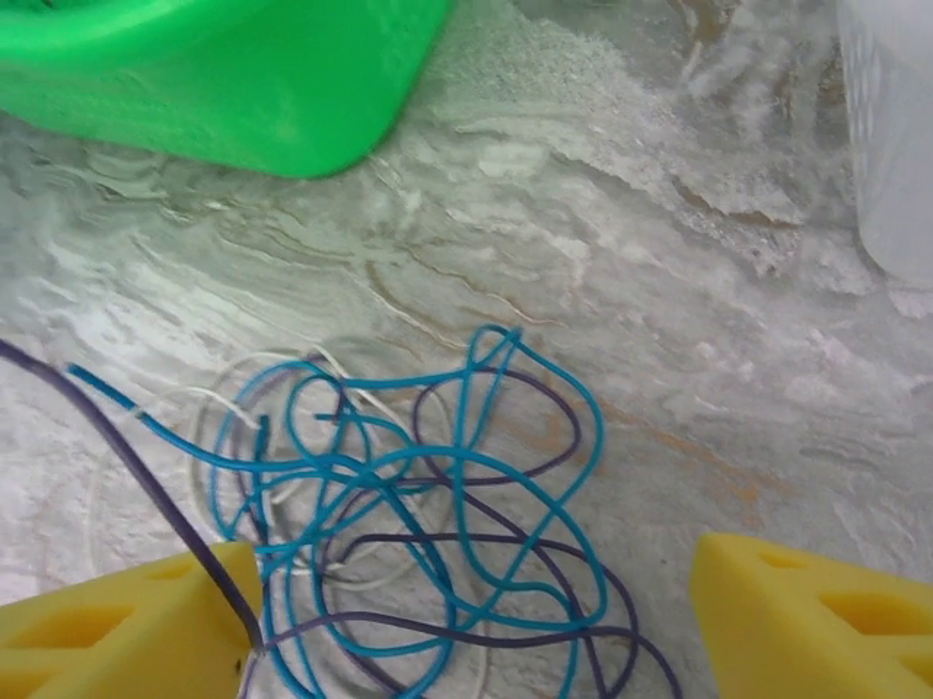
**Question:** Does the white basket seen at (885,35) come before or after the image centre in a right-to-left scan?
**Answer:** before

**Question:** Where, left or right, would the green basket seen at (289,88) be in a top-bottom flipped copy of the picture?
**Answer:** left

